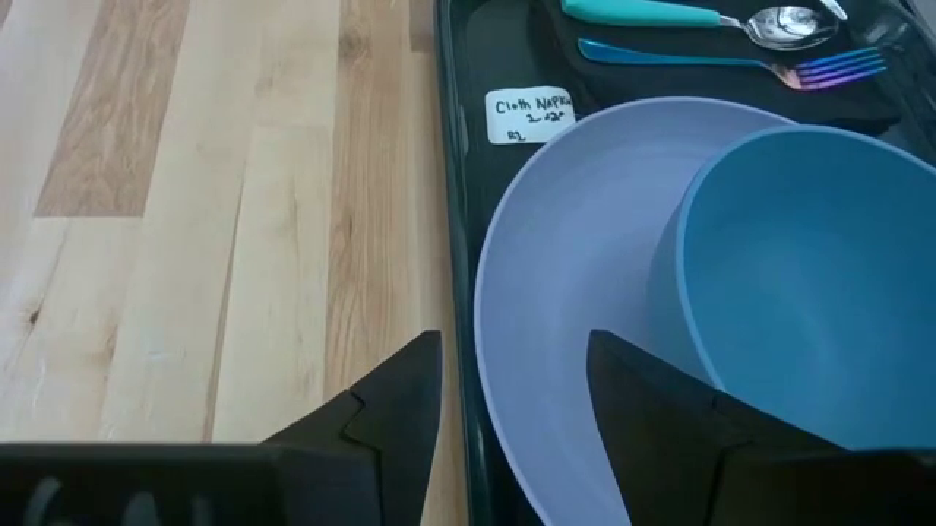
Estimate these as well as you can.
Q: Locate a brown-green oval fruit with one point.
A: I'd need a view that shows the brown-green oval fruit, and this one doesn't.
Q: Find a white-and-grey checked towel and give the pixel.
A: I don't see the white-and-grey checked towel anywhere in the frame.
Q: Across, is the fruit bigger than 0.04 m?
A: I don't see any fruit in this image.
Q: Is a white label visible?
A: Yes
